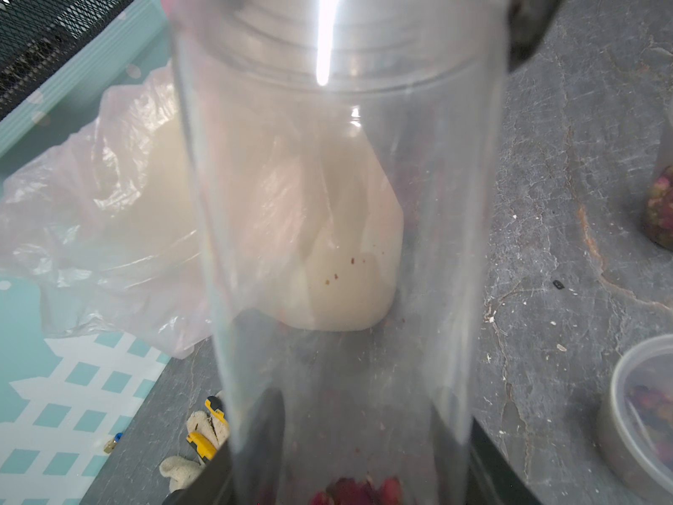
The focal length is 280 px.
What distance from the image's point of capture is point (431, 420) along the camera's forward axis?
0.274 ft

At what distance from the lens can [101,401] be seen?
0.508 metres

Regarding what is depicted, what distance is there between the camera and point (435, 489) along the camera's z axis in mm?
72

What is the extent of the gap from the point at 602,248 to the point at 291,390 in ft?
0.897

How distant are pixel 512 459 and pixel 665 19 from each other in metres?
0.492

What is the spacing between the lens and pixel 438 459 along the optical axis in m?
0.079

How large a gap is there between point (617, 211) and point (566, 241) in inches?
1.89

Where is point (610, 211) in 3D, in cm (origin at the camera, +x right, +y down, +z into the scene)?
(25.0, -3.5, 23.7)

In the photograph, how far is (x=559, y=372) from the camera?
0.206 metres

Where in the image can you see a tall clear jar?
(344, 219)

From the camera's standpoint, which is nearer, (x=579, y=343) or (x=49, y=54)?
(x=579, y=343)

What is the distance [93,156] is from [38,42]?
0.833 ft

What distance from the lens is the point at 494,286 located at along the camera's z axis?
26.4 cm

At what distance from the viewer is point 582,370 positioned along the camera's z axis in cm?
19.9

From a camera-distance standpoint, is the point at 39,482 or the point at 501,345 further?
the point at 39,482

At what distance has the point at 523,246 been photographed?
0.266 m

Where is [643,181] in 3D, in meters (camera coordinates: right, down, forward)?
(0.279, -0.060, 0.233)

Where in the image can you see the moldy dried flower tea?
[361, 489]

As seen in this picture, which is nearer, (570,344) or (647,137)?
(570,344)
